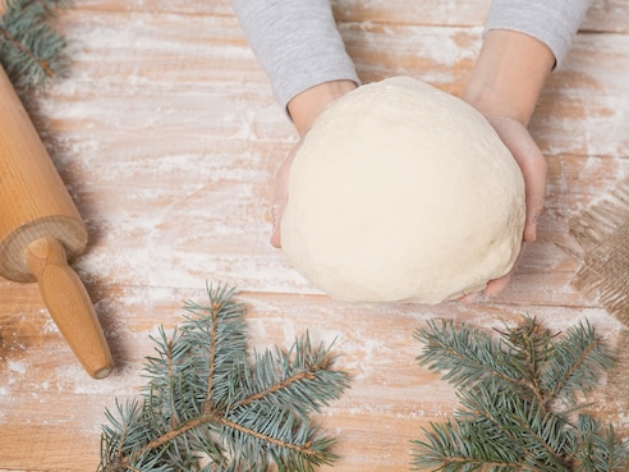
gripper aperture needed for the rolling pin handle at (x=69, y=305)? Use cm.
Roughly 3.9 cm.
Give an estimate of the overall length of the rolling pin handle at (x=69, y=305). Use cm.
Around 13.8 cm long.
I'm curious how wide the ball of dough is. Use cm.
Probably around 19.3 cm.
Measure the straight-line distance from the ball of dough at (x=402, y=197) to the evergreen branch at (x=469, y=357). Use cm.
Around 19.2 cm, point to point.
